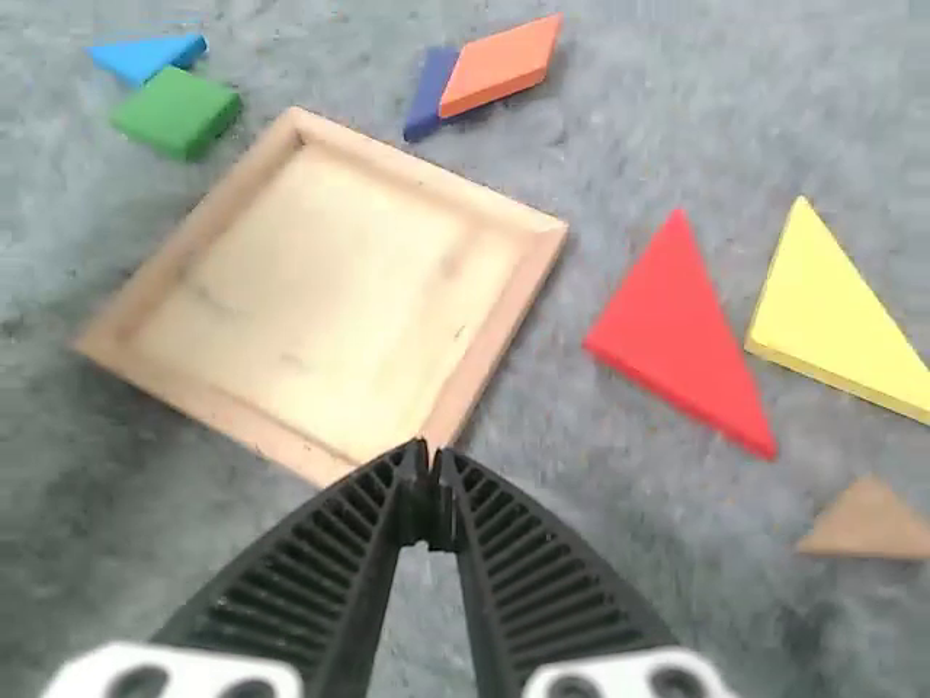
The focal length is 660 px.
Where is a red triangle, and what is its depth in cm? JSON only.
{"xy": [663, 333], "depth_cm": 22.4}
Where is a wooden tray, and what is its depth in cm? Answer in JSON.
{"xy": [330, 311], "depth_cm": 23.1}
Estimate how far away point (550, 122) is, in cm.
27.0
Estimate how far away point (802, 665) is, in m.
0.181
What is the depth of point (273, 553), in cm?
9.4
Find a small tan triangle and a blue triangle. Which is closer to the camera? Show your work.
Small tan triangle: at (866, 524), depth ≈ 19.5 cm
Blue triangle: at (137, 61), depth ≈ 28.3 cm
Comparison: 19.5 < 28.3
Closer: small tan triangle
